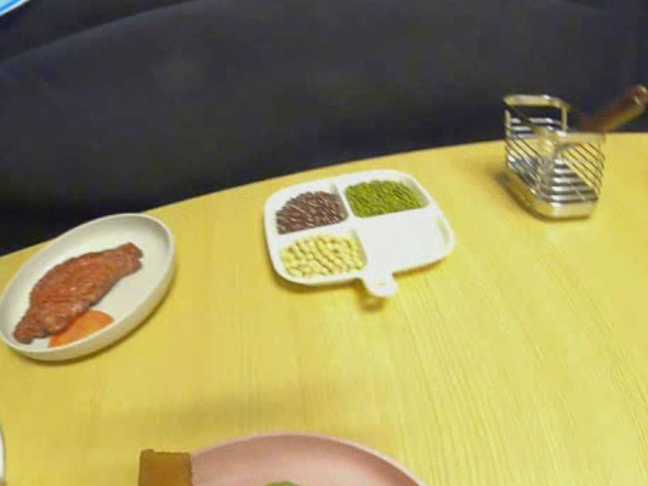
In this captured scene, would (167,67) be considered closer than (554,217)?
No

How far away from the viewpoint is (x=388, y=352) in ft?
1.047

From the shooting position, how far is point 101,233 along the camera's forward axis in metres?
0.475

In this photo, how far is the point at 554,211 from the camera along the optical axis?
0.404m

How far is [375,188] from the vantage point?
46.1 centimetres

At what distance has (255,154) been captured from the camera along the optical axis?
1.823 ft

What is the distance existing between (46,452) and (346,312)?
0.260m

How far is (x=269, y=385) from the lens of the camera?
305mm

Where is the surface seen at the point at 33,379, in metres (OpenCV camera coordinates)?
(-0.246, 0.130, 0.327)

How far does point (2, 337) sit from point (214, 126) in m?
0.354

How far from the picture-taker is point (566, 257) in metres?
0.373

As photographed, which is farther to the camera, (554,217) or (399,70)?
(399,70)

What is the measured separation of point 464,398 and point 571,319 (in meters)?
0.119

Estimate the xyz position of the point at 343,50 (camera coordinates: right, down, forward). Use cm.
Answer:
(4.1, -25.2, 49.7)

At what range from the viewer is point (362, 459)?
23.0cm

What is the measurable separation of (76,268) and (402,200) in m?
0.324

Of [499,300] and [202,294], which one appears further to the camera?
[202,294]

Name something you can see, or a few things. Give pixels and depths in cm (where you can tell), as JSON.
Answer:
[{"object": "wire rack", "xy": [553, 160]}, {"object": "wooden table", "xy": [571, 351], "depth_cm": 29.6}]
